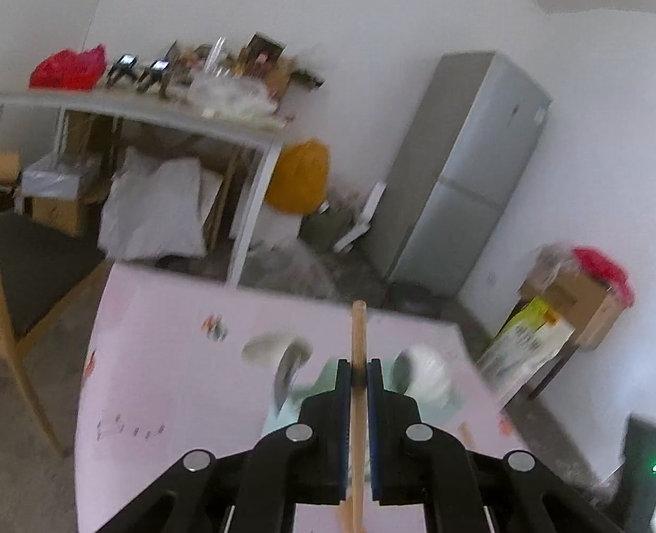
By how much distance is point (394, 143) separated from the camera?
7.233 ft

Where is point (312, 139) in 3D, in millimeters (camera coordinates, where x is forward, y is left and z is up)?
(1964, 107, 799)

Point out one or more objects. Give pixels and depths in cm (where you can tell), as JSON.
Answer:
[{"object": "pink table", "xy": [171, 377], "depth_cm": 35.9}, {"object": "mint star-cut basket", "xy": [295, 401]}, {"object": "grey fridge", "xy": [465, 174], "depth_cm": 178.5}, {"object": "wooden chopstick", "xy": [358, 324]}]

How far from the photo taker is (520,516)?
0.043 meters

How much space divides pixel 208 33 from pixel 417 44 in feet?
4.568

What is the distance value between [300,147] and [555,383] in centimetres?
201.3

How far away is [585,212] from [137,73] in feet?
7.853

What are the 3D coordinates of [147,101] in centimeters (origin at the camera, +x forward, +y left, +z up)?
(78.4, 54.4, 49.3)

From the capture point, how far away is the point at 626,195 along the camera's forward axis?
3.896ft

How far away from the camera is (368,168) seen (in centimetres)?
224.9

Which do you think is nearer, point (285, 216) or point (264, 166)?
point (264, 166)

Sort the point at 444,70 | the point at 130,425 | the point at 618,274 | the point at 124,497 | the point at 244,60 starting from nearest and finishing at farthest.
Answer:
the point at 124,497 → the point at 130,425 → the point at 618,274 → the point at 244,60 → the point at 444,70

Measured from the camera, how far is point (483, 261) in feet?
7.006

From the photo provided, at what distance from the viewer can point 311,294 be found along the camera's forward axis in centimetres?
148.2

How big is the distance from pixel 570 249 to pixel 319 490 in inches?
66.60

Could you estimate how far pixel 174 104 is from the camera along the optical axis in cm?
85.5

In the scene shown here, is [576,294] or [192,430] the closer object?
[192,430]

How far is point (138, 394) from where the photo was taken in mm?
316
